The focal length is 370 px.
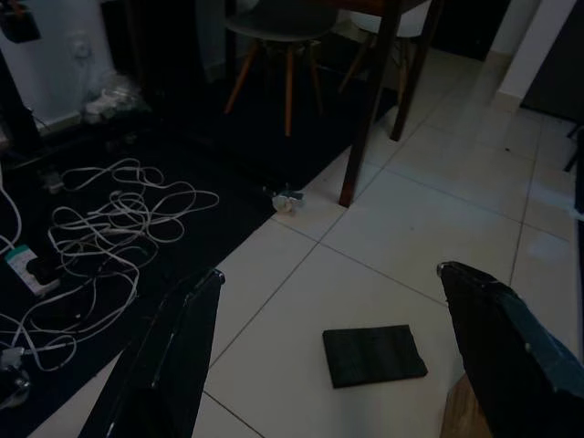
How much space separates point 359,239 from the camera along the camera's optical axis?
3.789 feet

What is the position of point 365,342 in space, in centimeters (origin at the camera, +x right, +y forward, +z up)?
(16.7, 89.4, -29.1)

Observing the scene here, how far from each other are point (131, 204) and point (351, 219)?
27.39 inches

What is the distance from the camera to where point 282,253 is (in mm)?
1086

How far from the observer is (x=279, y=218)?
1.189 metres

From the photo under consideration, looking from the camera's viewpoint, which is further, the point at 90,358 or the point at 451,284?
the point at 90,358

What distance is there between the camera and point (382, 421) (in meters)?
0.786

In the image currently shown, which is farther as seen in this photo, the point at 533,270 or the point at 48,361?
the point at 533,270

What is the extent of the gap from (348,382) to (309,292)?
25.3cm

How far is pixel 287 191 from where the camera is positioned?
3.806 ft

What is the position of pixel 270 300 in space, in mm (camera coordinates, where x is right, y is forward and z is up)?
(-66, 969, -206)

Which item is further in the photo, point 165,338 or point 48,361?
point 48,361

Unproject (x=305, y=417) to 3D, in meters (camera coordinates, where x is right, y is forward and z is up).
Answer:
(0.019, 0.778, -0.409)

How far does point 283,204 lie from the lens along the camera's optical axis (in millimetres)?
1171

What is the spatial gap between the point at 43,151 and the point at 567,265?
1652mm

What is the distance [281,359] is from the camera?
0.861 m

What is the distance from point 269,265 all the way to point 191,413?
3.181 ft

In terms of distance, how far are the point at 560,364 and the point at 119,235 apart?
1.140m

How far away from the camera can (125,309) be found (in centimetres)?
90.7

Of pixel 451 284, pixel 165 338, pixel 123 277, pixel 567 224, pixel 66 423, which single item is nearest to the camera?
pixel 165 338

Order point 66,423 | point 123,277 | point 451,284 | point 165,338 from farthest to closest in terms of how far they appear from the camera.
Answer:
point 123,277, point 66,423, point 451,284, point 165,338

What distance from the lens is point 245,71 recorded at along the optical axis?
4.925 feet

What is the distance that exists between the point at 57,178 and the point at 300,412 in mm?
990
